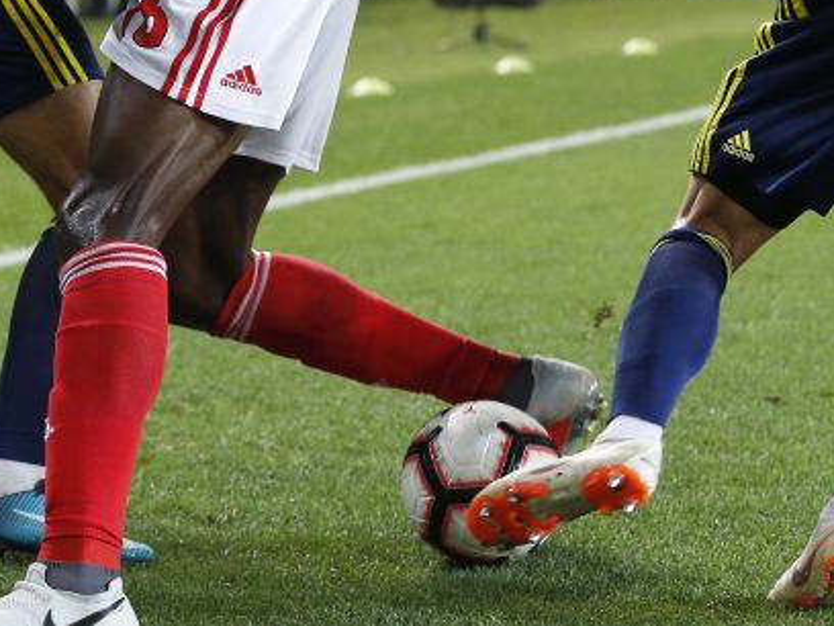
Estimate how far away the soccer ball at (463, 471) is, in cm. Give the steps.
Opposite edges: (478, 400), (478, 565)
True size ≈ 28.6 cm
Apparent size = 565 - 400 = 165 px
Focal length ≈ 4680 px
Distance from the camera = focal length × true size / apparent size = 4680 × 28.6 / 165 = 811.2 cm
